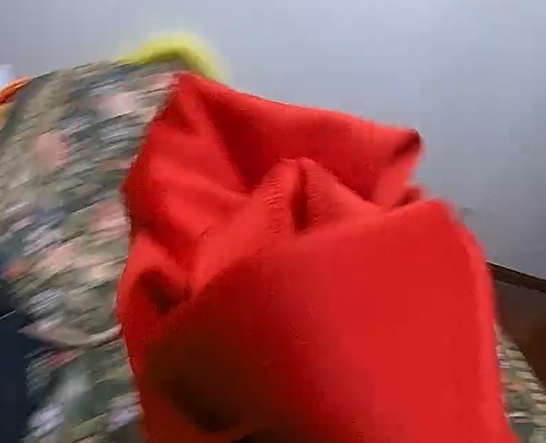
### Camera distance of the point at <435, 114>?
about 1.50 meters

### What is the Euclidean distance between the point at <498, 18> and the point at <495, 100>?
about 0.34 meters

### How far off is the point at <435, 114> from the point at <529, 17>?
about 0.55 meters

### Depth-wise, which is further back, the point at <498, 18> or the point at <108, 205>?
the point at <498, 18>

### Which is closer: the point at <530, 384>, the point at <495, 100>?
the point at <530, 384>

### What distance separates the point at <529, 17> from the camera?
about 1.27 meters

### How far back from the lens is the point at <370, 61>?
about 1.39 meters

